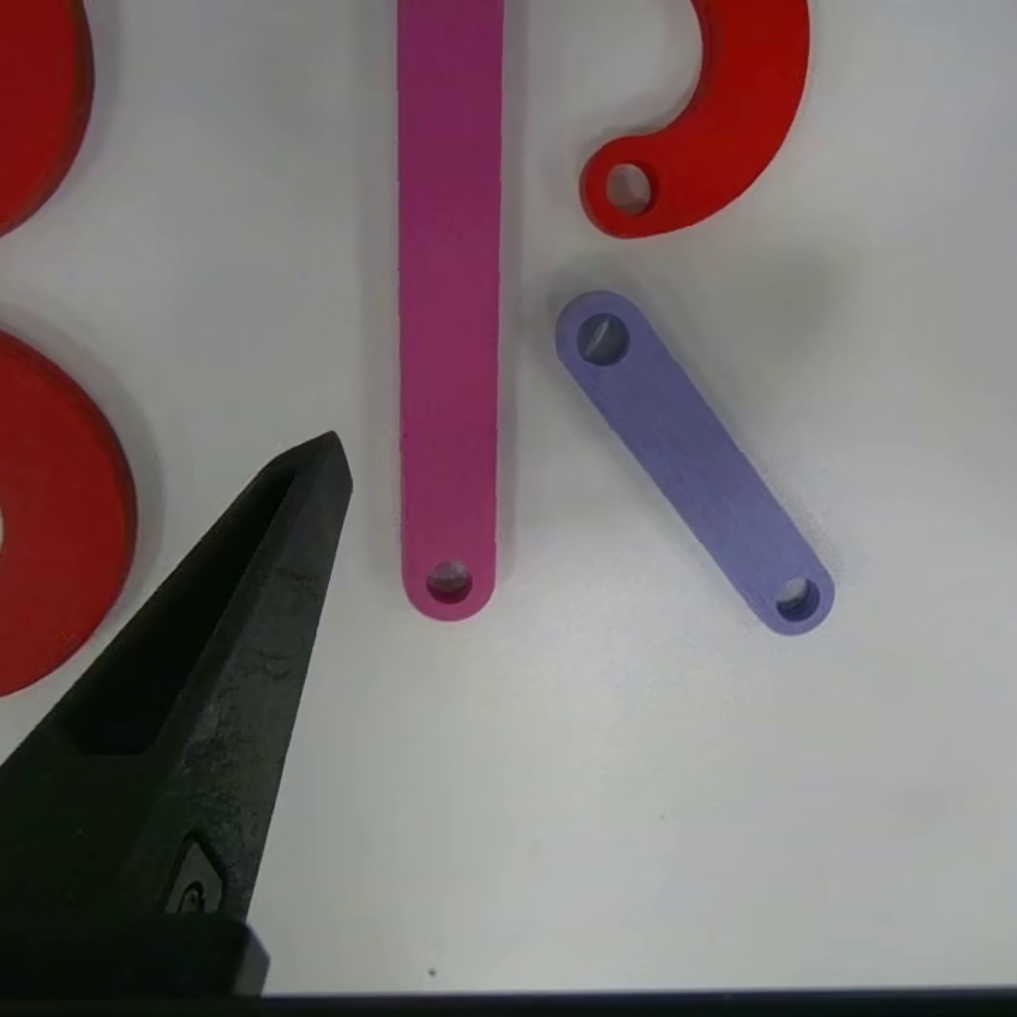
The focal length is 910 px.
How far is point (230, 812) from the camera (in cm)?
8.4
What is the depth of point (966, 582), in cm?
21.5
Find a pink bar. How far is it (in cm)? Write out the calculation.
Location: (437, 89)
Edge pixels: (400, 310), (499, 310)
Apparent size = 499 − 400 = 99 px
Actual size ≈ 1.8 cm
Distance from the camera = focal length × actual size / apparent size = 910 × 1.8 / 99 = 16.5 cm
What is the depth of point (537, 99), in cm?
16.8
